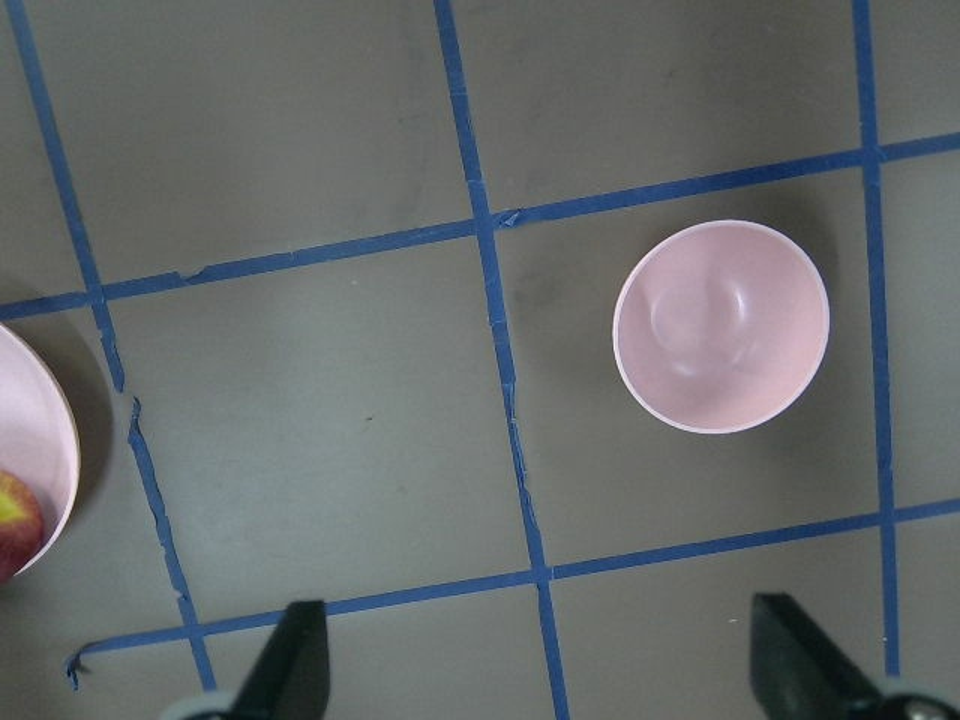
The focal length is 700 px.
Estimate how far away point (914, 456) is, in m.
0.459
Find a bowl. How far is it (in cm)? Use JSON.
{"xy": [722, 315], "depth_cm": 42.8}
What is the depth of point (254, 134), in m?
0.409
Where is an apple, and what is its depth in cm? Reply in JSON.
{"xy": [21, 521], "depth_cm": 42.4}
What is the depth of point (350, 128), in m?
0.409
